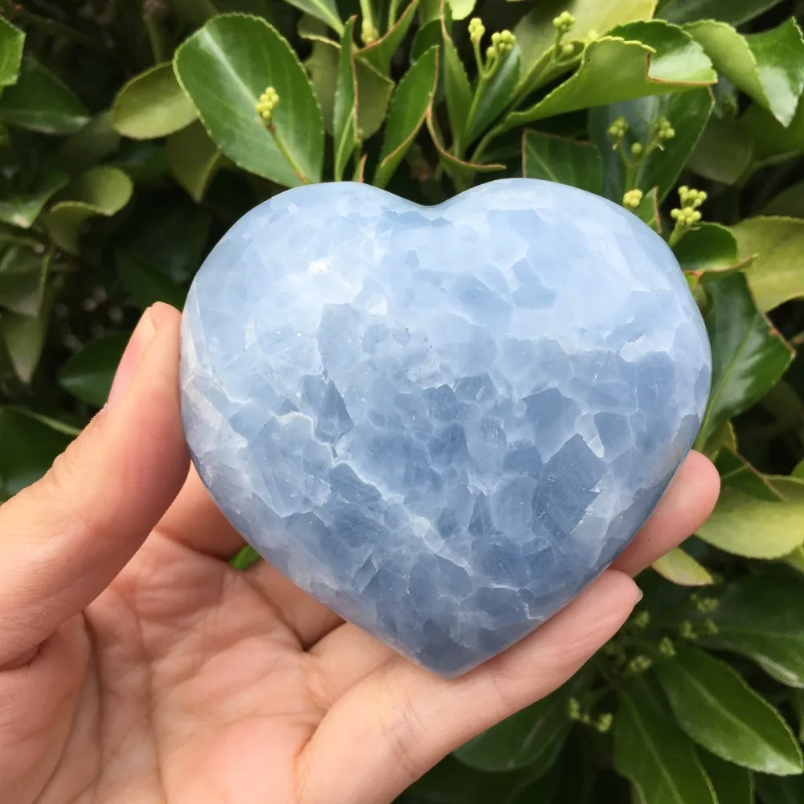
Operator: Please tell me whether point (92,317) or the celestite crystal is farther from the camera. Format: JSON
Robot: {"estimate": "point (92,317)"}
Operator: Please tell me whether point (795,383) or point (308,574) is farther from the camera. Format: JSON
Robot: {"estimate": "point (795,383)"}
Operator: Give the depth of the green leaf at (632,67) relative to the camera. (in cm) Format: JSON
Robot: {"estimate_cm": 25.0}
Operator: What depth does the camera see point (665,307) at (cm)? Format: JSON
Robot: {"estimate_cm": 24.0}
